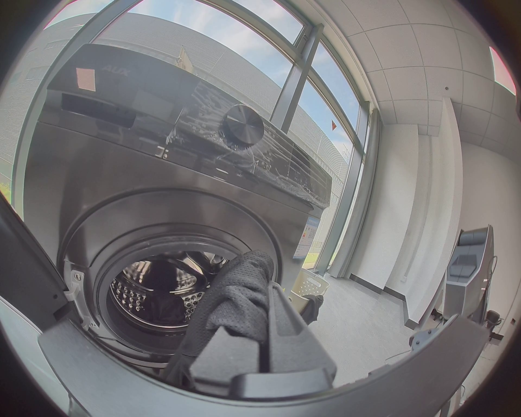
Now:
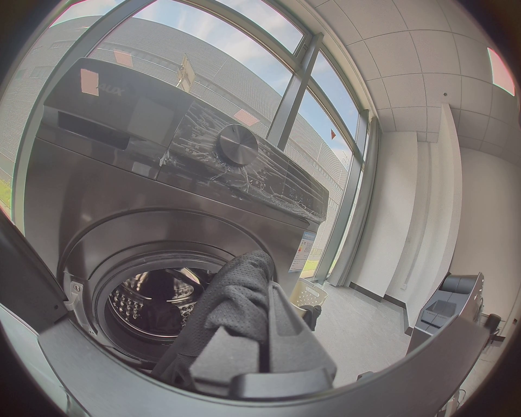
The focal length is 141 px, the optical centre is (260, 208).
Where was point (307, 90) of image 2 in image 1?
[307, 81]
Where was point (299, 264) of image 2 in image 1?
[303, 250]
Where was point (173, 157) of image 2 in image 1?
[180, 135]
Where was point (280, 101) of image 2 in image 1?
[280, 92]
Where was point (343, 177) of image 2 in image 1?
[343, 169]
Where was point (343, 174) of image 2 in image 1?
[343, 167]
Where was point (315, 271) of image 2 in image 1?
[315, 263]
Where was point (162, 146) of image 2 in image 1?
[169, 123]
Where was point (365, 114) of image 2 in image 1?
[366, 106]
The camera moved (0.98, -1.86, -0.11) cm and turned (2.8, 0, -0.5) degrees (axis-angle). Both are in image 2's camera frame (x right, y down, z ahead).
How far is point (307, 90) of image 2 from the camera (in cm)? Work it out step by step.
Match in image 1: (307, 81)
Lens distortion: too large to triangulate
Depth by eye ≈ 110.1 cm
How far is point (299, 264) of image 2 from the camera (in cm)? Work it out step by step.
Match in image 1: (303, 250)
Lens distortion: small
Corrected for the turn = (303, 250) rotated by (-2.8, 0, 0.5) degrees = (303, 258)
Parallax in y = 258 - 264 = -6 px, too small to triangulate
Depth by eye ≈ 35.0 cm
